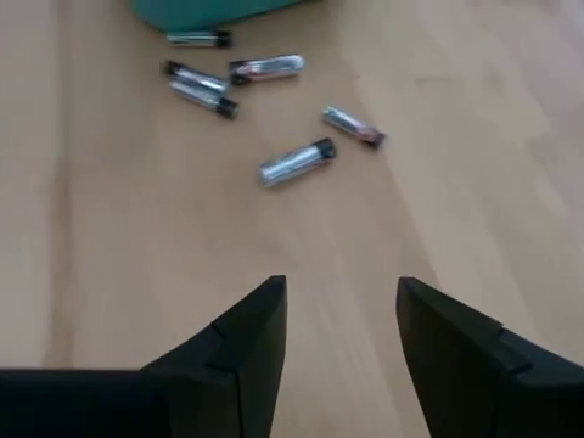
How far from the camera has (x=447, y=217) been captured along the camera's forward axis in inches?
9.42

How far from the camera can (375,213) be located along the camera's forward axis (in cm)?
23.5

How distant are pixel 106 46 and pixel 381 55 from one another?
19.7 centimetres

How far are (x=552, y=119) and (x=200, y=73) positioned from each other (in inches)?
10.23

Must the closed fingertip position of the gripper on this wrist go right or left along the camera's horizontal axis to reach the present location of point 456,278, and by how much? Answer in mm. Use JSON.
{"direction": "right", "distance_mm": 79}

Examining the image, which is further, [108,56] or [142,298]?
[108,56]

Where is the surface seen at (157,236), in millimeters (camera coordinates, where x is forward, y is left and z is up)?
(215, 72, -9)

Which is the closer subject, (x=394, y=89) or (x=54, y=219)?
(x=54, y=219)

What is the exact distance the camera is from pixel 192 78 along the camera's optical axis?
257 mm

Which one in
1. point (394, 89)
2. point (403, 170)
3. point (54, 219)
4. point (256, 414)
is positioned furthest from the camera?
point (394, 89)

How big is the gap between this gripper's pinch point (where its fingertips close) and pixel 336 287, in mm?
105

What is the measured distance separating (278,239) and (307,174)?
0.155ft

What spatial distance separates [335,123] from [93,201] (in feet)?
0.496

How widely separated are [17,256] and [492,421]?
0.222 m

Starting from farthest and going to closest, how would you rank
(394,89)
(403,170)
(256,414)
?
(394,89) > (403,170) > (256,414)

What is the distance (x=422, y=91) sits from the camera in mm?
286

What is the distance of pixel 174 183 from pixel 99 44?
12.6 cm

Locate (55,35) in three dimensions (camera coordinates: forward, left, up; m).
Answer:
(0.273, 0.161, 0.125)

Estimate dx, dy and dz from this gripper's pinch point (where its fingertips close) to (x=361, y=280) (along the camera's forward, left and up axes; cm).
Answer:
(10.6, -2.3, -1.5)

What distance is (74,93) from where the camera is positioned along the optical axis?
0.253m

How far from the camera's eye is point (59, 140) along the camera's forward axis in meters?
0.236

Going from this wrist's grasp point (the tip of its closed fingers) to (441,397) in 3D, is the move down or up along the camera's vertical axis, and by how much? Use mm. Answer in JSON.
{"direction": "down", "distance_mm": 17}

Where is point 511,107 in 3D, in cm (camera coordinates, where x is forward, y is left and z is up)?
(28.9, -16.6, 8.4)

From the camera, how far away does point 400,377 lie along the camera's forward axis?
0.635 ft

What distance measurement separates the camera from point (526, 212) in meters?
0.247

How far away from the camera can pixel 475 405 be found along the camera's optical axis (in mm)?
65

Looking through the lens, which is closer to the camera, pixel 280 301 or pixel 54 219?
pixel 280 301
